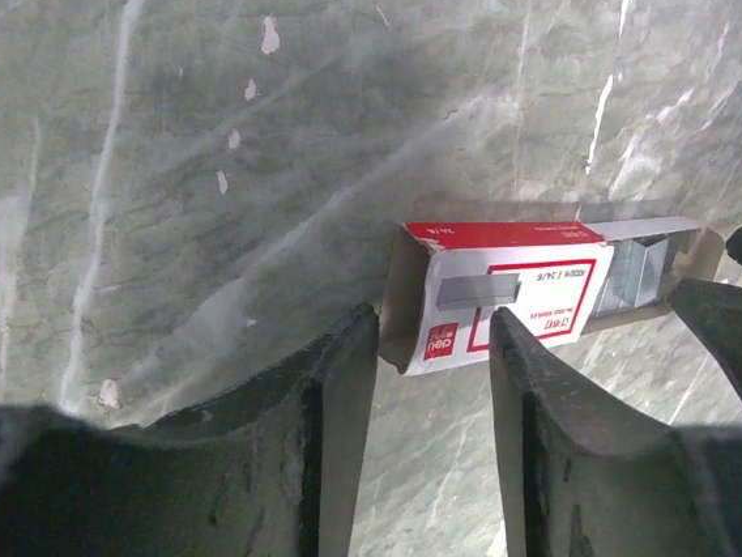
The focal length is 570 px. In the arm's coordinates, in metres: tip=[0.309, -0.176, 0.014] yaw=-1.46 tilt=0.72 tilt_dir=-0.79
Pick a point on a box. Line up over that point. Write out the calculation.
Box: pixel (469, 268)
Where the gripper would land: (431, 312)
Gap right in the image ≈ 0.009 m
Gap up in the image ≈ 0.013 m
Image right, in the arm's axes = (cos(yaw), sin(yaw)) = (cos(-1.46), sin(-1.46)) = (0.111, -0.994)
Image up, in the arm's axes = (-sin(yaw), cos(yaw)) = (0.994, 0.111)
Move = gap right × image right + gap up × image up = 0.009 × (0.111, -0.994) + 0.013 × (0.994, 0.111) = (0.014, -0.008) m
Goal = tip + move = (0.309, -0.176) + (0.014, -0.008) = (0.323, -0.184) m
Length of the move = √(0.014² + (-0.008)²) = 0.016 m
Lined up before the move (within 0.02 m)? 0.016 < 0.02, so yes
